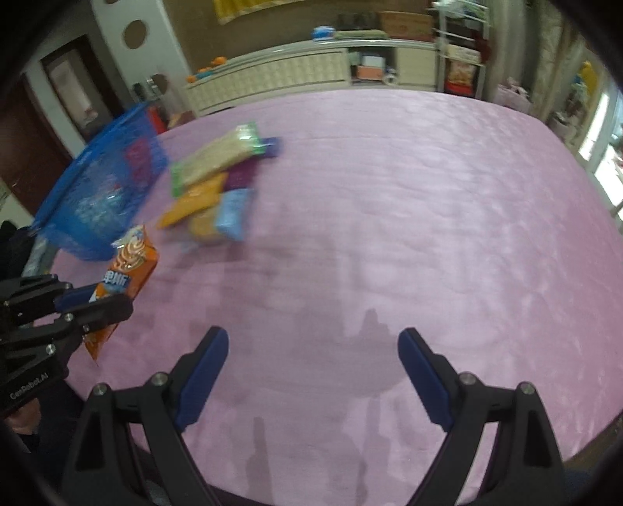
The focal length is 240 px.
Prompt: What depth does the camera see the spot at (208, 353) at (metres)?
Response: 0.089 metres

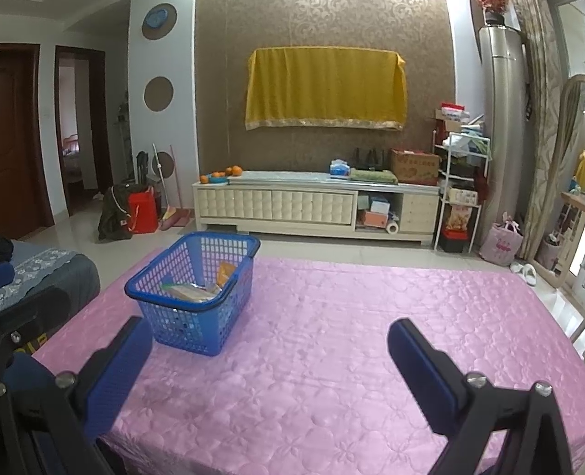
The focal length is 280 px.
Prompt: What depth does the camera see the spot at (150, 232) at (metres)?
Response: 2.022 metres

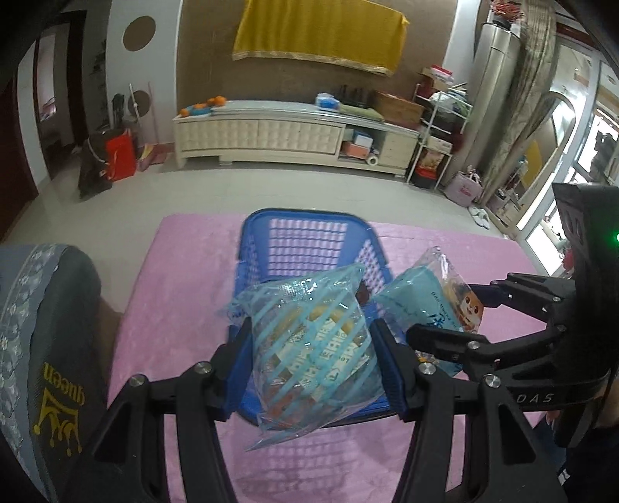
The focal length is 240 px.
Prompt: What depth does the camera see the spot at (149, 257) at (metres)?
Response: 0.371 metres

